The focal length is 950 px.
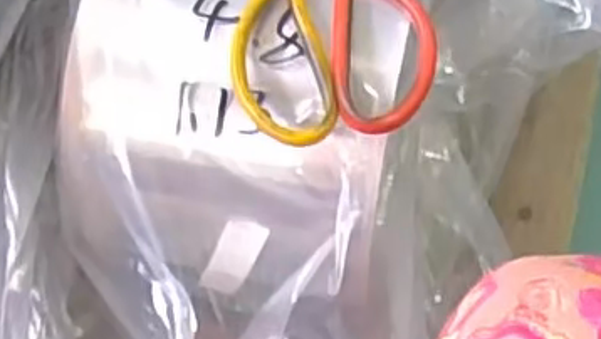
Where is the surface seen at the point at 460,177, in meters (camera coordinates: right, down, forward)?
(0.095, 0.004, 0.563)

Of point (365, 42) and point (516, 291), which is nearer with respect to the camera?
point (516, 291)

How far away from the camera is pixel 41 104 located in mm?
490

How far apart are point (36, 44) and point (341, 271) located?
7.97 inches

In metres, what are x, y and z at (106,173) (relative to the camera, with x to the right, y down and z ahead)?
(-0.090, 0.002, 0.449)

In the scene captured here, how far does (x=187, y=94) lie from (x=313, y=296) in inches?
4.30

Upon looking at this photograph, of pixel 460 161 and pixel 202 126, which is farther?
pixel 460 161

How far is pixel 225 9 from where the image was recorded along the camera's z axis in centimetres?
44.6

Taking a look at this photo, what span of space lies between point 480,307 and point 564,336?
0.123 ft

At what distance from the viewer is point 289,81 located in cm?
43.9

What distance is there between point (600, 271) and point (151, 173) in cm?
20.4

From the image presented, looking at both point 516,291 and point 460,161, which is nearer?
point 516,291

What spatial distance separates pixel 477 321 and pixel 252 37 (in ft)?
0.567

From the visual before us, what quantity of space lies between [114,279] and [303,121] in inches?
5.10

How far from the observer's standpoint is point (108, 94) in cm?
44.8

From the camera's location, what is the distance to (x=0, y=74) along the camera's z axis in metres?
0.483

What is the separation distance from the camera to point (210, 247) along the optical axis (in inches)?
19.03

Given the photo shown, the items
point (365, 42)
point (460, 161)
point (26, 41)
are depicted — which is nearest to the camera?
point (365, 42)

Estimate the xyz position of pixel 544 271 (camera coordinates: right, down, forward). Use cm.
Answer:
(9.1, 3.8, 35.2)

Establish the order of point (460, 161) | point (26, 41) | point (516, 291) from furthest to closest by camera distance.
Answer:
point (460, 161), point (26, 41), point (516, 291)

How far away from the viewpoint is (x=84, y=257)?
49.0 centimetres

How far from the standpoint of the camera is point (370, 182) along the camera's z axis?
42.6 cm

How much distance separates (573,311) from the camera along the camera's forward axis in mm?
328
